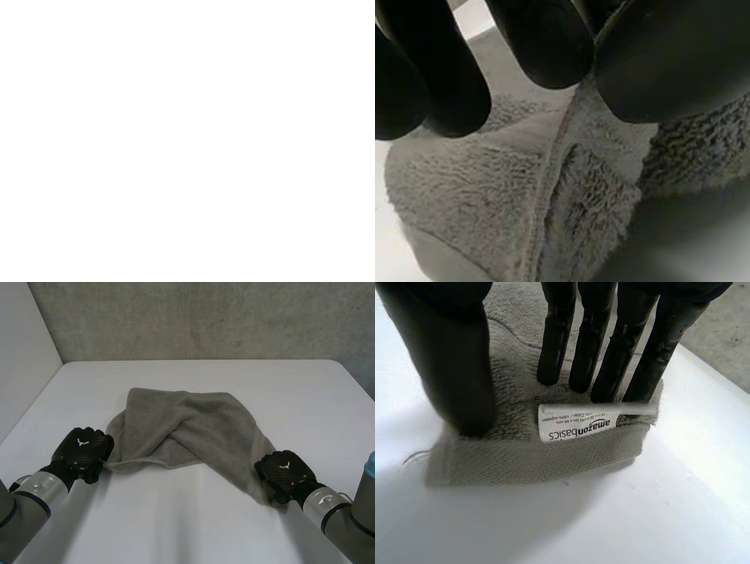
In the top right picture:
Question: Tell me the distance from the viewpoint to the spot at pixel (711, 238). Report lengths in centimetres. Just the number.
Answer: 17.9

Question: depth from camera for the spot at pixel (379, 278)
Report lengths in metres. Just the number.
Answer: 0.265

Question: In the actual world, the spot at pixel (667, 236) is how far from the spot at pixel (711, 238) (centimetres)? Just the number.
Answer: 1.5

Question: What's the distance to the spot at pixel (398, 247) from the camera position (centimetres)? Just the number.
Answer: 28.0

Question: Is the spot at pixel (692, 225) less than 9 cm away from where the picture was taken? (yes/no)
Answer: No.

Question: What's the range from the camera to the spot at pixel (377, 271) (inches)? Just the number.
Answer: 10.7

